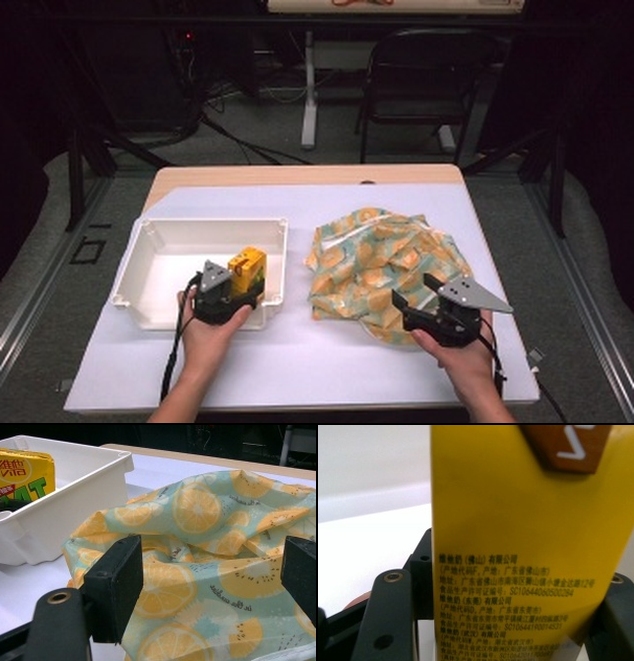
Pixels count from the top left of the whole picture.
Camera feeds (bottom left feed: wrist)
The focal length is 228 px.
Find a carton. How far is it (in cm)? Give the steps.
Pixel: (17, 473)
Opposite edges: (18, 499), (19, 450)
Apparent size = sqrt((19 - 18)**2 + (499 - 450)**2) = 49 px
Actual size ~ 5.6 cm
Depth = focal length * actual size / apparent size = 228 * 5.6 / 49 = 26.1 cm
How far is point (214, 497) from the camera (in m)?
0.23
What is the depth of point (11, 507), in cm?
25.7
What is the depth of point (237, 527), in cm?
23.2
